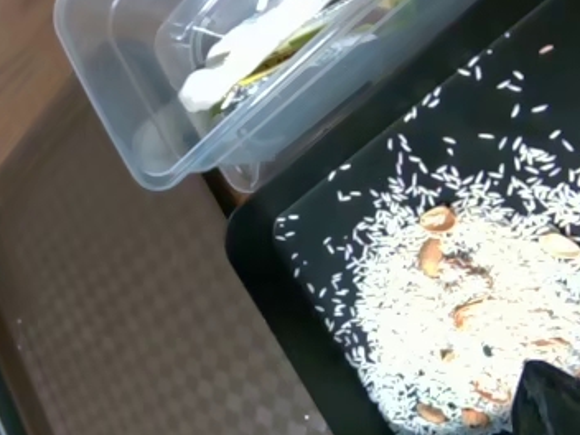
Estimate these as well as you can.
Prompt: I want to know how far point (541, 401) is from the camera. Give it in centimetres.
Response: 8.7 centimetres.

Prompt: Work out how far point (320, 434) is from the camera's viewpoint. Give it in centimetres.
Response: 34.0 centimetres.

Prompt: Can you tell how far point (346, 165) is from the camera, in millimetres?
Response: 318 millimetres.

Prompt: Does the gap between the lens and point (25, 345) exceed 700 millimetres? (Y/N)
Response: N.

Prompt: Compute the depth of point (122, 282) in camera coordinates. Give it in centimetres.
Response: 41.2 centimetres.

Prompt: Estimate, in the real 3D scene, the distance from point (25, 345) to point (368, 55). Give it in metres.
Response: 0.406 metres.

